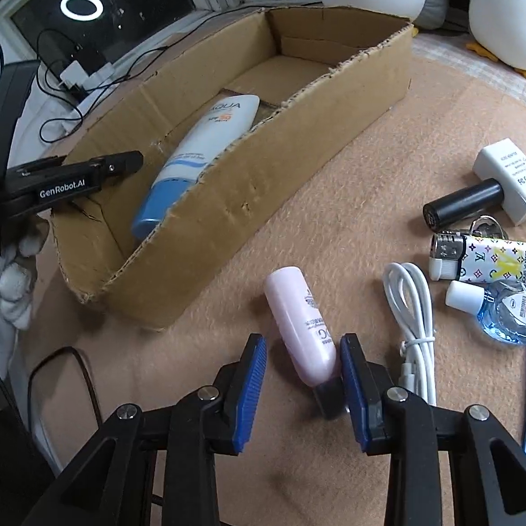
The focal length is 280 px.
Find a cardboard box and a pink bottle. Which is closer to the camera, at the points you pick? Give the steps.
Cardboard box: at (291, 61), depth ≈ 21.5 cm
Pink bottle: at (299, 319), depth ≈ 11.5 cm
Compare the depths: 11.5 < 21.5
Closer to the camera: pink bottle
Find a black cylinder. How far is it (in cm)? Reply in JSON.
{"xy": [465, 202], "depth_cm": 12.4}
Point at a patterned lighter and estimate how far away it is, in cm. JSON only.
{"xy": [460, 257], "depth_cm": 11.6}
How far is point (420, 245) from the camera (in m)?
0.135
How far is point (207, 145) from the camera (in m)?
0.144
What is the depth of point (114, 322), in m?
0.157
